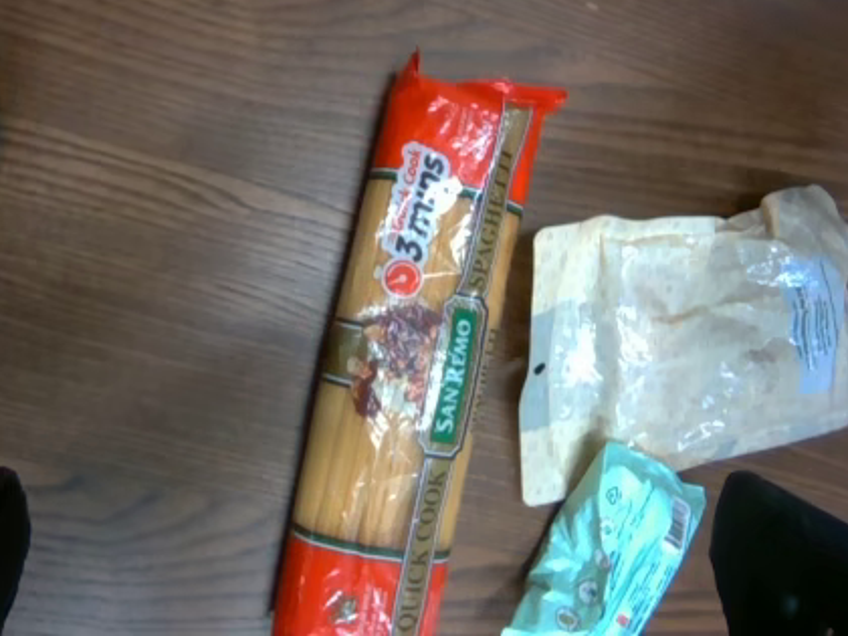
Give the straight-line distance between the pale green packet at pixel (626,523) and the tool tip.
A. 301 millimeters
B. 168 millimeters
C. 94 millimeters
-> A
